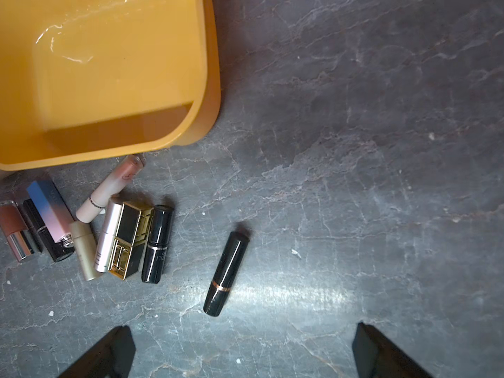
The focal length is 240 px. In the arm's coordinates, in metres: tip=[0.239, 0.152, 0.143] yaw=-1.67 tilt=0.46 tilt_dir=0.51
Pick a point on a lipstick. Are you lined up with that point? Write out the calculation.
Lipstick: pixel (236, 245)
Spot straight below the gripper: (281, 250)
Offset right in the image ≈ -0.039 m
Offset up in the image ≈ 0.006 m
Image right, in the arm's axes = (cos(yaw), sin(yaw)) = (cos(-1.67), sin(-1.67)) = (-0.099, -0.995)
Image up, in the arm's axes = (-sin(yaw), cos(yaw)) = (0.995, -0.099)
Move = offset right × image right + offset up × image up = -0.039 × (-0.099, -0.995) + 0.006 × (0.995, -0.099) = (0.010, 0.038) m
New position = tip + move = (0.239, 0.152) + (0.010, 0.038) = (0.249, 0.190) m
Length of the move = √(0.010² + 0.038²) = 0.039 m
Lined up (within 0.02 m)? 0.039 ≥ 0.02, so no
